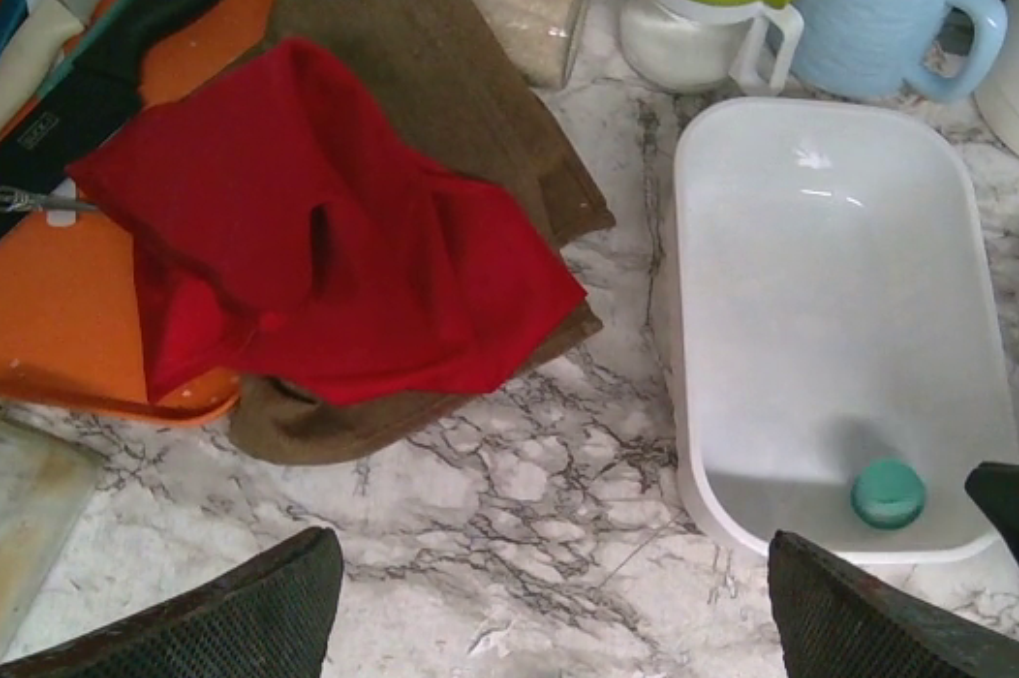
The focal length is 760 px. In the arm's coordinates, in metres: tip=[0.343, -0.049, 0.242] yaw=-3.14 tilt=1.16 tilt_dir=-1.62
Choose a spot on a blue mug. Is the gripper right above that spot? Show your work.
Blue mug: pixel (866, 39)
Where the gripper would land: (488, 622)
Gap right in the picture ~ 0.207 m
Gap up in the picture ~ 0.328 m
Picture right, in the arm's axes = (cos(yaw), sin(yaw)) = (cos(-3.14), sin(-3.14)) = (-1.000, -0.002)
Picture up, in the arm's axes = (-sin(yaw), cos(yaw)) = (0.002, -1.000)
Move = gap right * picture right + gap up * picture up = 0.207 * (-1.000, -0.002) + 0.328 * (0.002, -1.000) = (-0.206, -0.328) m
New position = tip + move = (0.343, -0.049) + (-0.206, -0.328) = (0.137, -0.377) m
Distance to move = sqrt((-0.206)**2 + (-0.328)**2) = 0.387 m
Lined up (within 0.02 m)? 0.387 >= 0.02, so no
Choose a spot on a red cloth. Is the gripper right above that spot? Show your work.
Red cloth: pixel (312, 252)
Where the gripper would land: (488, 622)
Gap right in the picture ~ -0.071 m
Gap up in the picture ~ 0.120 m
Picture right, in the arm's axes = (cos(yaw), sin(yaw)) = (cos(-3.14), sin(-3.14)) = (-1.000, -0.002)
Picture up, in the arm's axes = (-sin(yaw), cos(yaw)) = (0.002, -1.000)
Move = gap right * picture right + gap up * picture up = -0.071 * (-1.000, -0.002) + 0.120 * (0.002, -1.000) = (0.071, -0.120) m
New position = tip + move = (0.343, -0.049) + (0.071, -0.120) = (0.414, -0.169) m
Distance to move = sqrt(0.071**2 + (-0.120)**2) = 0.139 m
Lined up (within 0.02 m)? 0.139 >= 0.02, so no
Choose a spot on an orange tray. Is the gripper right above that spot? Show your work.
Orange tray: pixel (41, 320)
Where the gripper would land: (488, 622)
Gap right in the picture ~ -0.234 m
Gap up in the picture ~ 0.148 m
Picture right, in the arm's axes = (cos(yaw), sin(yaw)) = (cos(-3.14), sin(-3.14)) = (-1.000, -0.002)
Picture up, in the arm's axes = (-sin(yaw), cos(yaw)) = (0.002, -1.000)
Move = gap right * picture right + gap up * picture up = -0.234 * (-1.000, -0.002) + 0.148 * (0.002, -1.000) = (0.234, -0.148) m
New position = tip + move = (0.343, -0.049) + (0.234, -0.148) = (0.577, -0.197) m
Distance to move = sqrt(0.234**2 + (-0.148)**2) = 0.277 m
Lined up (within 0.02 m)? 0.277 >= 0.02, so no
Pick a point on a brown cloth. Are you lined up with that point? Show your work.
Brown cloth: pixel (419, 45)
Where the gripper would land: (488, 622)
Gap right in the picture ~ -0.048 m
Gap up in the picture ~ 0.298 m
Picture right, in the arm's axes = (cos(yaw), sin(yaw)) = (cos(-3.14), sin(-3.14)) = (-1.000, -0.002)
Picture up, in the arm's axes = (-sin(yaw), cos(yaw)) = (0.002, -1.000)
Move = gap right * picture right + gap up * picture up = -0.048 * (-1.000, -0.002) + 0.298 * (0.002, -1.000) = (0.049, -0.298) m
New position = tip + move = (0.343, -0.049) + (0.049, -0.298) = (0.392, -0.347) m
Distance to move = sqrt(0.049**2 + (-0.298)**2) = 0.302 m
Lined up (within 0.02 m)? 0.302 >= 0.02, so no
